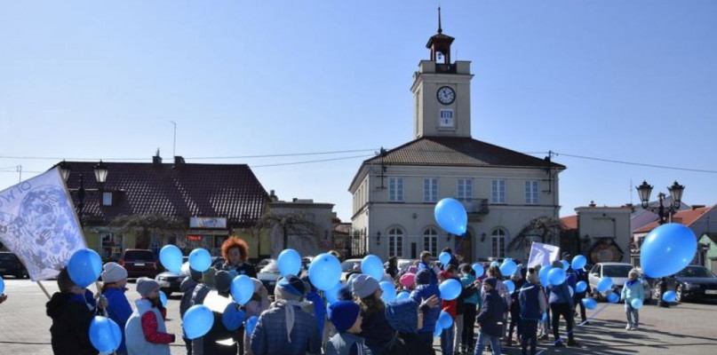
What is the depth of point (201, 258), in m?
8.69
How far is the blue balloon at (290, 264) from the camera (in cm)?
800.0
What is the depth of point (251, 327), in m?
7.10
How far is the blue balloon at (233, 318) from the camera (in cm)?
749.2
